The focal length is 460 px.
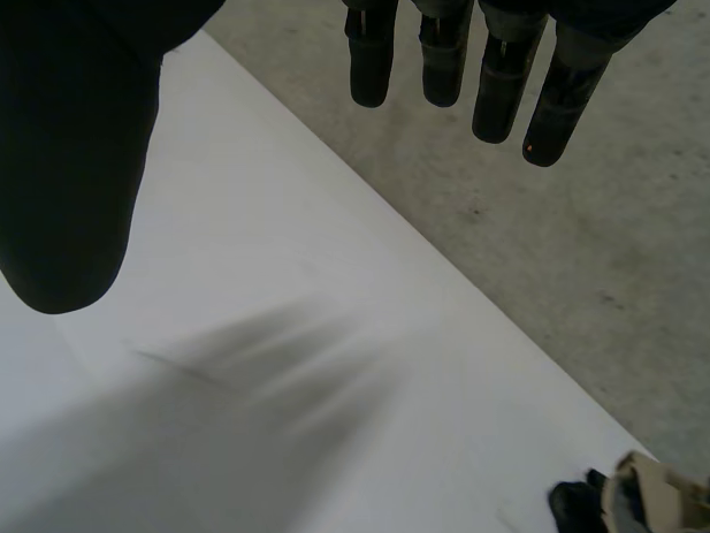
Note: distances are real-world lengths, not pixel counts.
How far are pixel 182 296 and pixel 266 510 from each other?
0.118 meters

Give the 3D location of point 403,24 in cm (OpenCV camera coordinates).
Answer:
(7.0, -35.1, 65.4)

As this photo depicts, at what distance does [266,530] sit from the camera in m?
0.175

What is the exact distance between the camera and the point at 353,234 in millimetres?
481

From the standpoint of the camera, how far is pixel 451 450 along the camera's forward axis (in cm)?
29.2

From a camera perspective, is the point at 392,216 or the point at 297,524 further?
the point at 392,216

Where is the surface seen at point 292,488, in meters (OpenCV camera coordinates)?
(-0.027, 0.097, 0.197)

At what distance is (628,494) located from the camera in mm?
260

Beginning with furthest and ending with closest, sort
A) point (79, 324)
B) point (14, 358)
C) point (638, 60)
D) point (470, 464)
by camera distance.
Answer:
point (638, 60)
point (470, 464)
point (79, 324)
point (14, 358)

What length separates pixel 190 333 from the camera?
0.745ft

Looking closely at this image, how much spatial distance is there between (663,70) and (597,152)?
11.0 centimetres

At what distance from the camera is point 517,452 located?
34.6 cm

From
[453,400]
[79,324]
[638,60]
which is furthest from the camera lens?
[638,60]

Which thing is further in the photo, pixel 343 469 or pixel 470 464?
pixel 470 464

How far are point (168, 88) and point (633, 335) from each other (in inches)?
24.32

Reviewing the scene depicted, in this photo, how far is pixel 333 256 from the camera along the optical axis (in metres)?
0.405

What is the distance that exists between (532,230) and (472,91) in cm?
20.8

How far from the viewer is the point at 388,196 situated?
695mm

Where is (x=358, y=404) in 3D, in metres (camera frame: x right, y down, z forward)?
(0.002, 0.082, 0.269)

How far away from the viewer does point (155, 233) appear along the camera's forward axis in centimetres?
26.9

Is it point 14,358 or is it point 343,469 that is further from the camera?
point 343,469

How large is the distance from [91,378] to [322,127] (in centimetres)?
61.8

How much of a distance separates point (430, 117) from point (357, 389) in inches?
19.08
